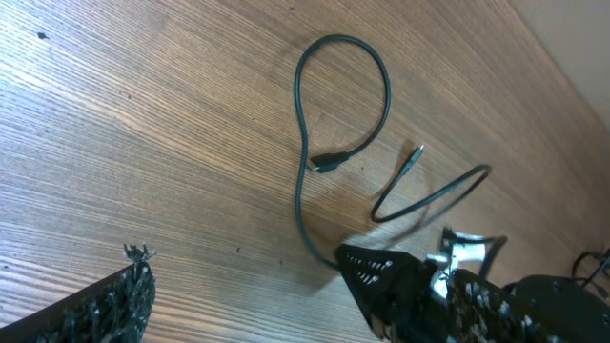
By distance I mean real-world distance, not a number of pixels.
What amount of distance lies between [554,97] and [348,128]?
422 mm

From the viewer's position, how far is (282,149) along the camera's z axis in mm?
315

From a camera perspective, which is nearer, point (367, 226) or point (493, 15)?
point (367, 226)

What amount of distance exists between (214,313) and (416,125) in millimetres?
319

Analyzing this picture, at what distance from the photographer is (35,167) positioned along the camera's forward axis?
0.23 m

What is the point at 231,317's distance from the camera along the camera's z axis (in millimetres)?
315

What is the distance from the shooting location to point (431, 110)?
1.310 ft

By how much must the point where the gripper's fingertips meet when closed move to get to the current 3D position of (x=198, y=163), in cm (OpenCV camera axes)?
(-9.6, -4.2, 18.5)

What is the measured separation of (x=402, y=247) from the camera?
0.41 metres

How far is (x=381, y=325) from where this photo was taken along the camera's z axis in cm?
27.1

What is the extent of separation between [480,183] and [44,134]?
0.52 metres

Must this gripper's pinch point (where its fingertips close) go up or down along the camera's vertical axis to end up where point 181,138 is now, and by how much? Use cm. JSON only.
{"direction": "up", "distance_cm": 6.3}

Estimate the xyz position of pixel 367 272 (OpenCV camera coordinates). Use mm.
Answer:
(59, 95, 295)

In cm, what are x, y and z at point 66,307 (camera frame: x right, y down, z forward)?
(-5.0, 2.8, 6.4)

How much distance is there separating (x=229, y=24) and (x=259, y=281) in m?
0.25

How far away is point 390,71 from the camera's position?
36.1 cm

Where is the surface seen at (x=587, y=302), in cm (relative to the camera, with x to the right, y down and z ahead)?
(18.0, 8.3, 19.5)

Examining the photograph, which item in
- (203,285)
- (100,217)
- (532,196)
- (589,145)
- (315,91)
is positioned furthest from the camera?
(589,145)

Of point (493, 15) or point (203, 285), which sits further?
point (493, 15)

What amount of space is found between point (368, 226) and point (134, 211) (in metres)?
0.25

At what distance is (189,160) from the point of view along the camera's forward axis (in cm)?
27.6

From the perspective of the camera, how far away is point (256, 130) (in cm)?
30.0

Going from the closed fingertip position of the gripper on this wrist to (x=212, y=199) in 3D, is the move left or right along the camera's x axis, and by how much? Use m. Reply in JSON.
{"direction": "left", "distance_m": 0.087}

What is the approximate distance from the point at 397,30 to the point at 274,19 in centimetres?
15.3

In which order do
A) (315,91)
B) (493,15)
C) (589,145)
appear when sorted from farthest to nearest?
(589,145)
(493,15)
(315,91)

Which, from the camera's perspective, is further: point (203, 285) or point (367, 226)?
point (367, 226)

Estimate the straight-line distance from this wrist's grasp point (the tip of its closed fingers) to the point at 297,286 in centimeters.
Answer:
26.7
